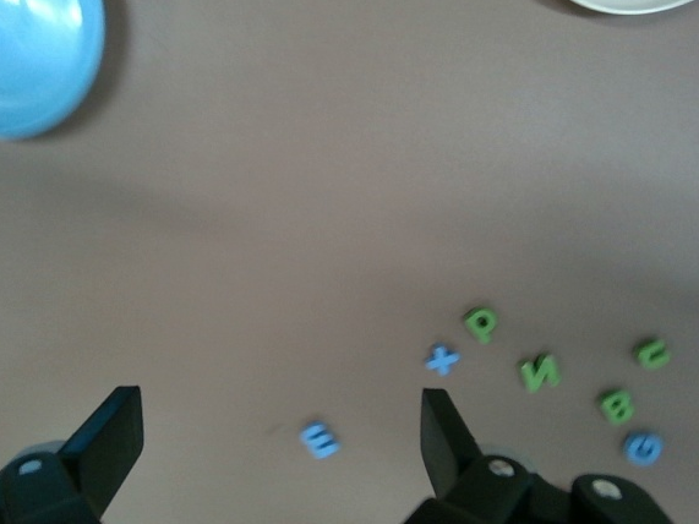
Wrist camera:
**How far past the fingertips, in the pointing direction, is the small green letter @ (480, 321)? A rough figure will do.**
Approx. 11 in.

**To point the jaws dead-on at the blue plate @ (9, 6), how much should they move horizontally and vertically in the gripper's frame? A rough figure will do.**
9 in left and 9 in up.

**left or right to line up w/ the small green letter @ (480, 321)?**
The small green letter @ (480, 321)? right.

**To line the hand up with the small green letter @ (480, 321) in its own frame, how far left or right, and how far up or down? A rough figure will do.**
Move 7 in right and 2 in down.

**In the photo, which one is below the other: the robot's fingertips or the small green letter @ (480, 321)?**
The robot's fingertips appear below the small green letter @ (480, 321) in the photo.

